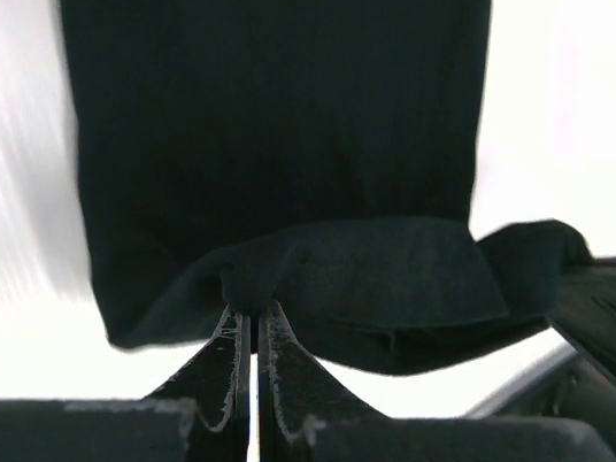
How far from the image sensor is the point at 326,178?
0.258 m

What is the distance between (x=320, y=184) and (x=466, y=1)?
137 mm

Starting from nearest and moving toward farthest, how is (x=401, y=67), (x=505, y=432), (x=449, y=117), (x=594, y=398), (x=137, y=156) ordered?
(x=505, y=432) < (x=137, y=156) < (x=401, y=67) < (x=449, y=117) < (x=594, y=398)

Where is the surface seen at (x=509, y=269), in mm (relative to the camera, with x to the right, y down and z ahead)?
(87, 17, 226)

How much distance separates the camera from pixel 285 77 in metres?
0.231

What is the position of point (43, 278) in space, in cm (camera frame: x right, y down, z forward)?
(-10.9, 2.0, 19.3)

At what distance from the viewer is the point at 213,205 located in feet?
0.736

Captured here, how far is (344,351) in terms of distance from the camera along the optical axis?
0.667 ft

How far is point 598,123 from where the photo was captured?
408mm

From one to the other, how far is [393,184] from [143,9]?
0.159 metres

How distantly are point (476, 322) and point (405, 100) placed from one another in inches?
5.02

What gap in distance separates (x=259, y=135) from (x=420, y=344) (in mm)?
117

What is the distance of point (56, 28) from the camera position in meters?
0.178

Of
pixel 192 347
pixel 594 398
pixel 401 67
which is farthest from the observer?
pixel 594 398

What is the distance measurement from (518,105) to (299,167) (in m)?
0.183

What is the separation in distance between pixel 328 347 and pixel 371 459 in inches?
6.70

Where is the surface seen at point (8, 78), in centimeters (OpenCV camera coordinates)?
(-10.9, -5.6, 17.2)

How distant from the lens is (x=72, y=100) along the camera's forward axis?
0.186 meters

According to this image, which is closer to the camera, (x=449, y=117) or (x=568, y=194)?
(x=449, y=117)

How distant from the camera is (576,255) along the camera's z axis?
23.5 centimetres

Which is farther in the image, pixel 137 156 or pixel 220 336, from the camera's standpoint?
pixel 137 156

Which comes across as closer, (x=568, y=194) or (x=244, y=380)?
(x=244, y=380)

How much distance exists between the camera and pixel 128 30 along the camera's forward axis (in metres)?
0.190
